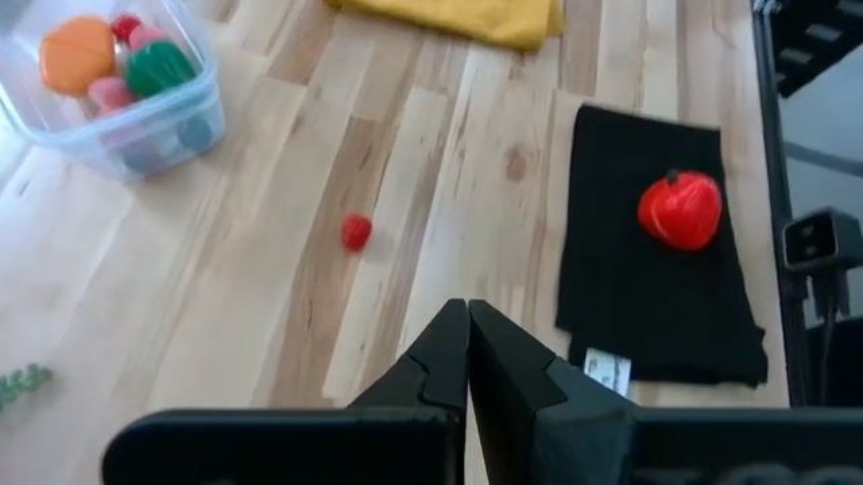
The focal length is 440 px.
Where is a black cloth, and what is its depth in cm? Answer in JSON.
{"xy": [654, 309], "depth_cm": 34.1}
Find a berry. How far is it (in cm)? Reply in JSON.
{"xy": [355, 224], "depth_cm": 32.9}
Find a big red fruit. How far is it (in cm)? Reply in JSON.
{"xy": [681, 201], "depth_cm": 34.0}
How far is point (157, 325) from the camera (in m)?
0.30
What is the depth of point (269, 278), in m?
0.32
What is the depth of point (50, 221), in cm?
31.7
